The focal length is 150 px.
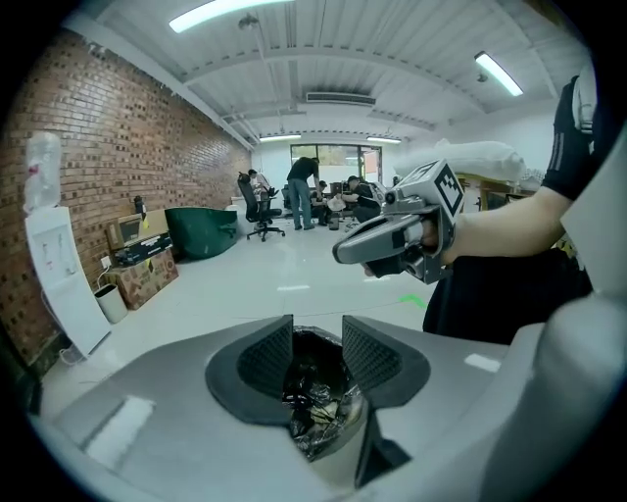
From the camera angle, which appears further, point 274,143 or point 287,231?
point 274,143

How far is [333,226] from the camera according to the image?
296.1cm

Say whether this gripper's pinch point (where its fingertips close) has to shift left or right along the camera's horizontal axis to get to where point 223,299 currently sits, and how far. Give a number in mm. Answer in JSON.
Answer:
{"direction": "left", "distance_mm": 653}

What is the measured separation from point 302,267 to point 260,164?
4.997 metres

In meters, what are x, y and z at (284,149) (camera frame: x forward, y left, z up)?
(4.793, 1.109, 3.564)

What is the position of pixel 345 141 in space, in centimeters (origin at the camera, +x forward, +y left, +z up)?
(492.4, -116.5, 403.9)

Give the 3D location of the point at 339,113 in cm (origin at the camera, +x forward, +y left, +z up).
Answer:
(312.1, -65.3, 356.3)

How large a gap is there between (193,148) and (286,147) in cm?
373.6

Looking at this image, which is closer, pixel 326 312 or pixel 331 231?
pixel 326 312

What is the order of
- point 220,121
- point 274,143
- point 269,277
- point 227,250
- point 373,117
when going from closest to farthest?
point 269,277, point 227,250, point 220,121, point 373,117, point 274,143

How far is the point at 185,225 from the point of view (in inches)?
53.50

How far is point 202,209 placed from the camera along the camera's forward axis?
1.409 meters

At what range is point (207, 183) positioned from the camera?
230.3 centimetres

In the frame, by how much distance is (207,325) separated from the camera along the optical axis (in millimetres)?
683

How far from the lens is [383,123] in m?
3.585

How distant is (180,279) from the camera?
1153 millimetres

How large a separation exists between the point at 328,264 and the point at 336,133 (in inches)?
214.99

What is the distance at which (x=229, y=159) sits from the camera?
10.201ft

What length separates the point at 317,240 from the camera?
2197 millimetres

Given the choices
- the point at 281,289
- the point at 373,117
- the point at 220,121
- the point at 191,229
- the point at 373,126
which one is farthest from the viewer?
the point at 373,126

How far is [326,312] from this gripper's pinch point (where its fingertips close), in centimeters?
76.5

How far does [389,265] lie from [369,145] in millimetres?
6815

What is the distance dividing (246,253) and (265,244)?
1.267ft

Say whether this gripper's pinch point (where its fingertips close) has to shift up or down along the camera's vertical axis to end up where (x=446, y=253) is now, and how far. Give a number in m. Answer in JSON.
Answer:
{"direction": "up", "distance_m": 0.045}

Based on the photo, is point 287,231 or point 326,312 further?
point 287,231

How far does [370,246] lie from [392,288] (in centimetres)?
99.9

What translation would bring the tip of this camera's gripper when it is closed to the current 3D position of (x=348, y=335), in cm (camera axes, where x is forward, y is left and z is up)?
(-1.9, -1.5, -0.7)
